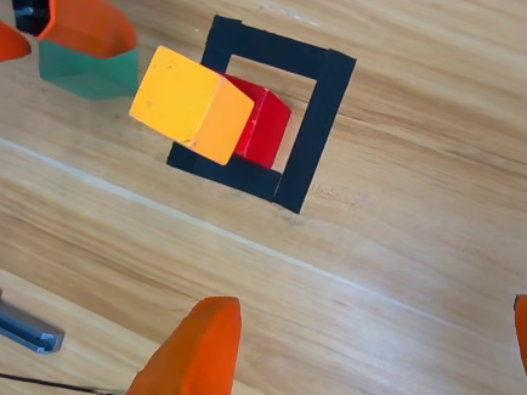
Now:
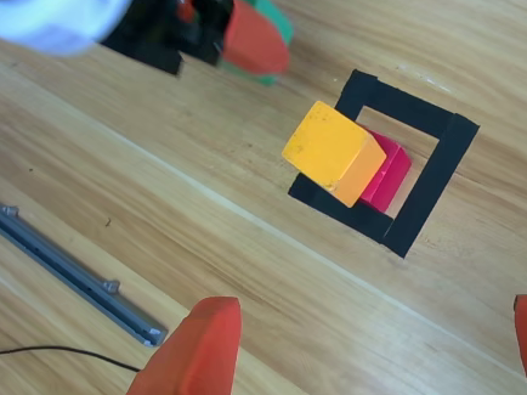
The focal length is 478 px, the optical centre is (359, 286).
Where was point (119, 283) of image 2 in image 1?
[1, 291]
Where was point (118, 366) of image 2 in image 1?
[17, 381]
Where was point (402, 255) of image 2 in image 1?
[296, 211]
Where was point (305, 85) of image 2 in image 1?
[166, 41]
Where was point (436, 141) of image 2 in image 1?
[314, 82]
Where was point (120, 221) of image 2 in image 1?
out of view
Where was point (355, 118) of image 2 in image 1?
[221, 68]
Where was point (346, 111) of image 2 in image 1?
[213, 62]
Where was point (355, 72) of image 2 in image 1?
[216, 18]
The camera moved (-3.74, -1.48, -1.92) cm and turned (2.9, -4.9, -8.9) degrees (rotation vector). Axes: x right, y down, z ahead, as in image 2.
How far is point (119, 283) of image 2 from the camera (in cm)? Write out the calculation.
Same point in image 1: (1, 291)
Lens distortion: too large to triangulate
Depth by eye ~ 39.6 cm
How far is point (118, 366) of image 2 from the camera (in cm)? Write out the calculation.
Same point in image 1: (17, 381)
Lens distortion: too large to triangulate
Depth by eye ~ 39.3 cm
